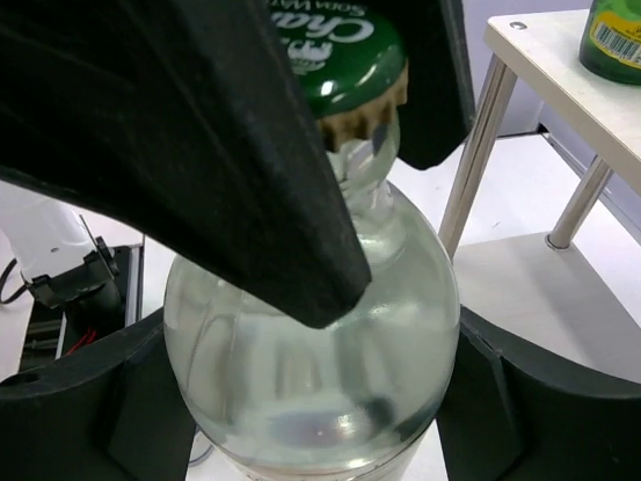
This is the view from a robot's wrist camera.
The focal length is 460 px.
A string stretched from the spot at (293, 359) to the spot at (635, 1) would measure 29 cm.
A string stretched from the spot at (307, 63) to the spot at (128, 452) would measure 8 cm.
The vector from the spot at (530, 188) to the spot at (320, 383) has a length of 74 cm.
